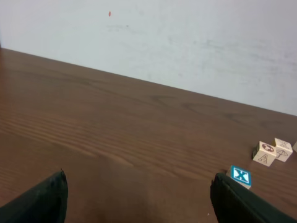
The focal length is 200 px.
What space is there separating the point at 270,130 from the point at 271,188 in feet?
0.68

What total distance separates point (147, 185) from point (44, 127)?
0.21 metres

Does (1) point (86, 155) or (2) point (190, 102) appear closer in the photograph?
(1) point (86, 155)

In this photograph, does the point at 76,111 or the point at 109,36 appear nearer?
the point at 76,111

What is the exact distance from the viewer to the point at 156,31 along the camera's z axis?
1.787 feet

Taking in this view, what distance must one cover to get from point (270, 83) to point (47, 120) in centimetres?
57.7

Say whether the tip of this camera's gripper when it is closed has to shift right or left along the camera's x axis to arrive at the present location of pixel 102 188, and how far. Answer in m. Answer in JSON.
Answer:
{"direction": "left", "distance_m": 0.059}

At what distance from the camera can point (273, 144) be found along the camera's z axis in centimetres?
41.2

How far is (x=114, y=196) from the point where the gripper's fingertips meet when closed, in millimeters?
197

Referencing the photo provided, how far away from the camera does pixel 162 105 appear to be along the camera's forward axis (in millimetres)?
512

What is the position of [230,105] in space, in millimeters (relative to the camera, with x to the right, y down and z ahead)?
(233, -17, 582)

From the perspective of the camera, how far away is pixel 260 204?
0.07m

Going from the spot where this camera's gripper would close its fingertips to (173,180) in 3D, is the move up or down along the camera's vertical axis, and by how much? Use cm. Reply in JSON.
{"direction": "down", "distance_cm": 7.3}

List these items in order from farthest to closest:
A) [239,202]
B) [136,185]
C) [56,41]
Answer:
[56,41], [136,185], [239,202]

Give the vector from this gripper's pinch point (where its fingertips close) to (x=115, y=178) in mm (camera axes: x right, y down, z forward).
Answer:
(-44, 65, 201)

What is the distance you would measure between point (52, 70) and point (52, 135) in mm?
283

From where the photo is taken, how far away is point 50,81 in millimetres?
509

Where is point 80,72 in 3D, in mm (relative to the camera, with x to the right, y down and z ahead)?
(-203, -116, 586)

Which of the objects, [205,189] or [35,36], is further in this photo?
[35,36]

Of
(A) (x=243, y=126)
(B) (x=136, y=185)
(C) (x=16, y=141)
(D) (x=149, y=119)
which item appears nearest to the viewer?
(B) (x=136, y=185)

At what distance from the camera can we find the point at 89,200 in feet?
0.85

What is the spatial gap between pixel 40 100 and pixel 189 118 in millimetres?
338

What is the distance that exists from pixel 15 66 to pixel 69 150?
37.9 cm

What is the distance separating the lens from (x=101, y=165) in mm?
311

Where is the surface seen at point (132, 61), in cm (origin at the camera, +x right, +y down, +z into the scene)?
(-4.7, -14.7, 59.4)

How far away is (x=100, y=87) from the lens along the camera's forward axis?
1.727ft

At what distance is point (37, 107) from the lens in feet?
1.33
